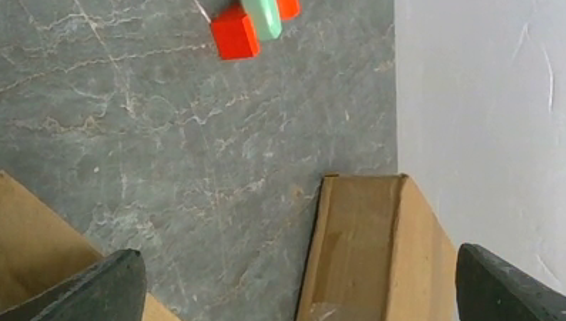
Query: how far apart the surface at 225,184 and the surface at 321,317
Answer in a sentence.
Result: In the real scene, the surface at 225,184 and the surface at 321,317 are separated by 0.14 m, point to point.
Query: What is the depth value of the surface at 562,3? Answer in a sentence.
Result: In camera coordinates, the surface at 562,3 has a depth of 0.65 m.
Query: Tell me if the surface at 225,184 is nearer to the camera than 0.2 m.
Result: No.
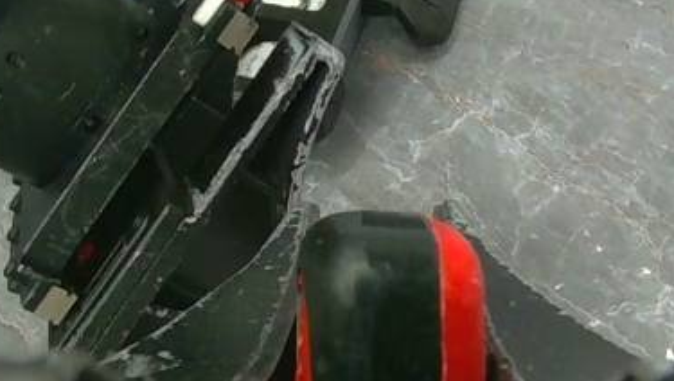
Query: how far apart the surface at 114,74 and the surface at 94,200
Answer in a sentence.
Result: In the real scene, the surface at 114,74 and the surface at 94,200 are separated by 0.03 m, point to point.
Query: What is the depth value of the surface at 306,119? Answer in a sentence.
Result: In camera coordinates, the surface at 306,119 has a depth of 0.19 m.
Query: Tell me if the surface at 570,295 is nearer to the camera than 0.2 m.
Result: No.
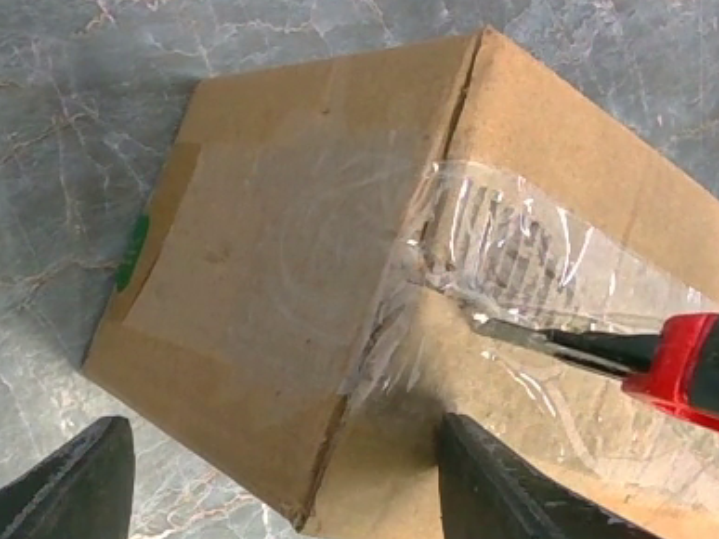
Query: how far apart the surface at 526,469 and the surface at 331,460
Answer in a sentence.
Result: In the real scene, the surface at 526,469 and the surface at 331,460 are separated by 0.04 m, point to point.
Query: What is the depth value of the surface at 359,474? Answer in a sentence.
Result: In camera coordinates, the surface at 359,474 has a depth of 0.14 m.
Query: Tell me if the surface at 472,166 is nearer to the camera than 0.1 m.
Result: No.
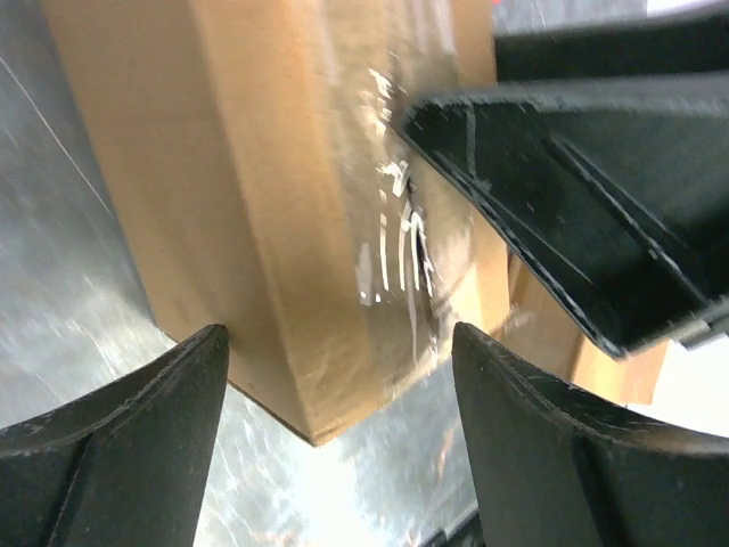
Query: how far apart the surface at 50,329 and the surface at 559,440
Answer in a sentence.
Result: In the real scene, the surface at 50,329 and the surface at 559,440 are separated by 0.19 m, point to point.
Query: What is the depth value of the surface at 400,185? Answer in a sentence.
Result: In camera coordinates, the surface at 400,185 has a depth of 0.13 m.
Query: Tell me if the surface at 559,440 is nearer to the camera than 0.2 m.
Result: Yes.
